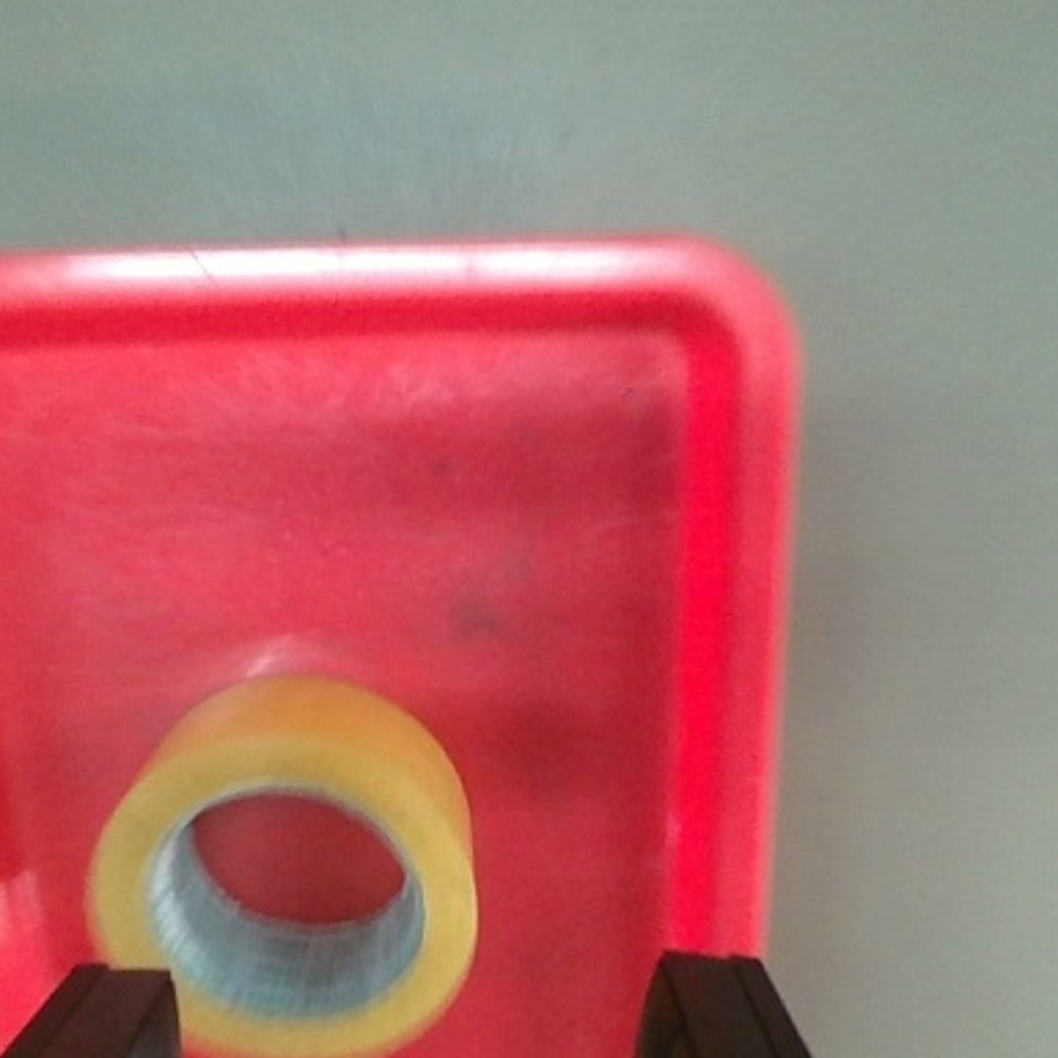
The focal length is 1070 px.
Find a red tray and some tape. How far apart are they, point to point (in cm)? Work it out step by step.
Red tray: pixel (474, 482), depth ≈ 32.0 cm
Tape: pixel (278, 996), depth ≈ 33.6 cm
Gap across the image ≈ 17.2 cm
Depth gap = 33.6 - 32.0 = 1.6 cm
Straight-line distance = sqrt(gap across the image^2 + depth gap^2) = sqrt(17.2^2 + 1.6^2) = 17.3 cm
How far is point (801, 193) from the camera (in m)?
0.301
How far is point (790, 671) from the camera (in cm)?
34.5
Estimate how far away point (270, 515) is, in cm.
32.2
